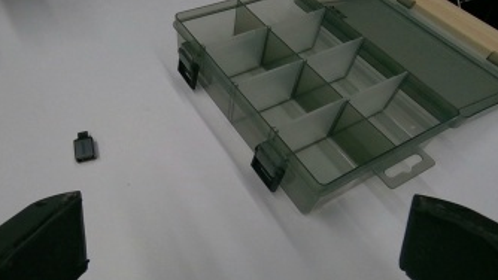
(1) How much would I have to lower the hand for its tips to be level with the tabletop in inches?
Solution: 4.0 inches.
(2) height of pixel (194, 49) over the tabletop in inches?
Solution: 1.4 inches.
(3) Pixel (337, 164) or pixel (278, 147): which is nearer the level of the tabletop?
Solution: Pixel (337, 164).
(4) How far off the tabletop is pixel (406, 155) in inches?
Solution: 1.4 inches.
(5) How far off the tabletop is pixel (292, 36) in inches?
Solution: 0.9 inches.
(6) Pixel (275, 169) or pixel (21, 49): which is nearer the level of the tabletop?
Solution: Pixel (21, 49).
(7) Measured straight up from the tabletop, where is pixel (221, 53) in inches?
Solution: 1.2 inches.
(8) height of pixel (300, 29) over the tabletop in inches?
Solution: 1.1 inches.
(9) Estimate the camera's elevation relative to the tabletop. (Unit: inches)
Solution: 7.9 inches.
